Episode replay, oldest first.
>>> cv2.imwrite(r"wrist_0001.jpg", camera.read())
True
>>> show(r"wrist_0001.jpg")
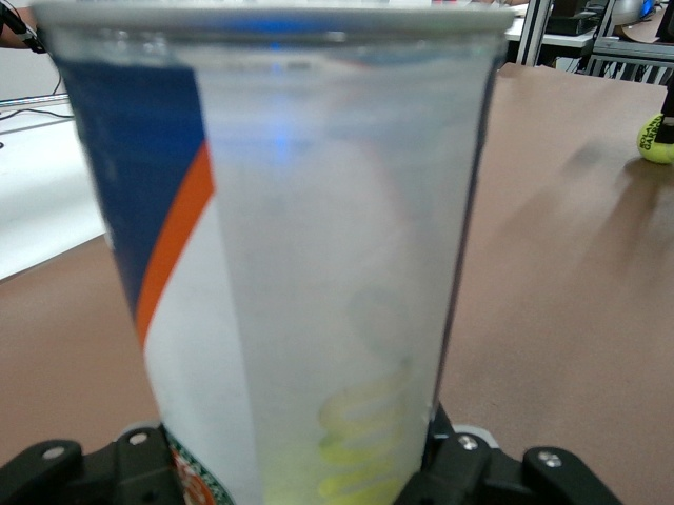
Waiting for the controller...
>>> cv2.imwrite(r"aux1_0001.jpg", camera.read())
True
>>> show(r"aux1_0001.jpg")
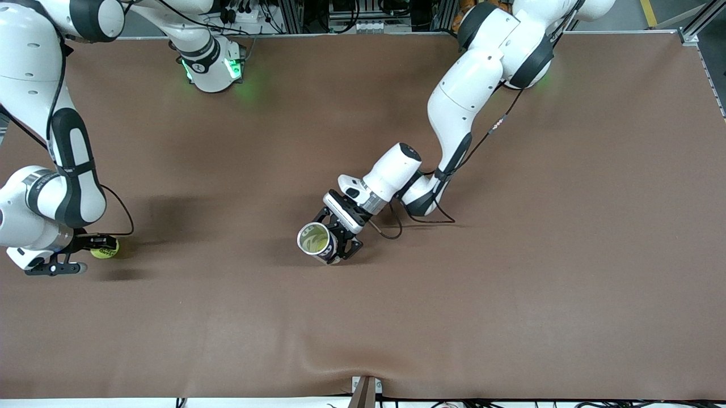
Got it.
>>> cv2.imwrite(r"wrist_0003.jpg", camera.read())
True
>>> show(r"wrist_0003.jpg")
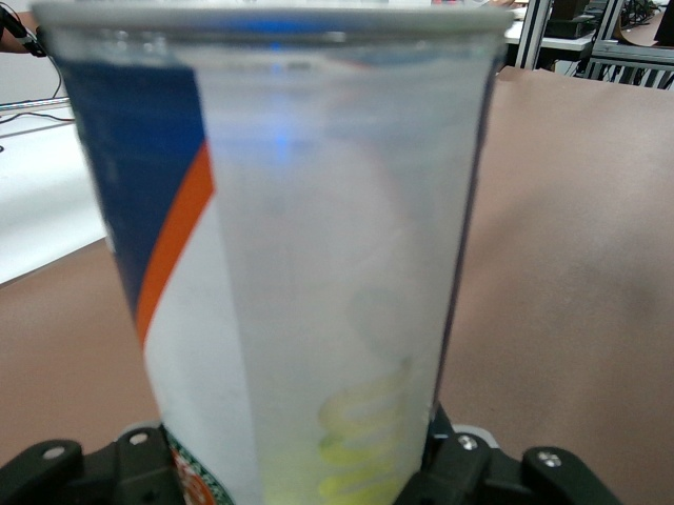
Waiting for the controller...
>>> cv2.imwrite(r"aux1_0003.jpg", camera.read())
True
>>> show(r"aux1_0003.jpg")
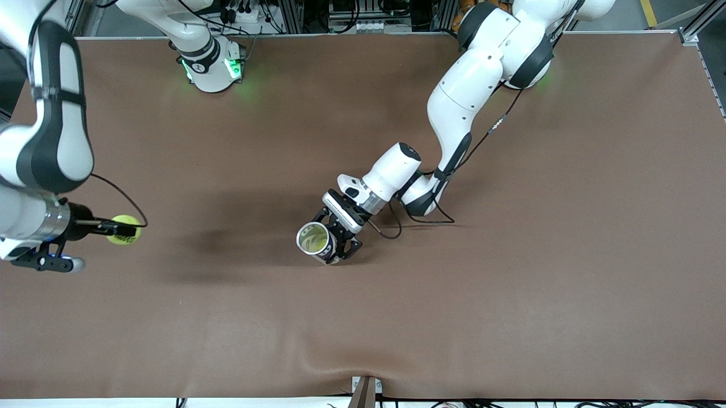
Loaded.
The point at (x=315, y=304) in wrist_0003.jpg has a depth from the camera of 7cm.
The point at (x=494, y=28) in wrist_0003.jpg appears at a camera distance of 7cm.
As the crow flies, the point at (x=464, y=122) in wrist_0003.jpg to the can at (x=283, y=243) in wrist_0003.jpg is 4cm.
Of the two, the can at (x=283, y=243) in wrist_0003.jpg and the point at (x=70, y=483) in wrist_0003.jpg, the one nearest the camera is the can at (x=283, y=243) in wrist_0003.jpg.
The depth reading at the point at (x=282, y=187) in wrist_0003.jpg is 6cm.
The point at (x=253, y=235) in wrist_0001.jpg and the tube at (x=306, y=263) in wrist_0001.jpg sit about 1cm from each other.
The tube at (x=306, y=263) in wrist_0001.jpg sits 7cm from the camera.
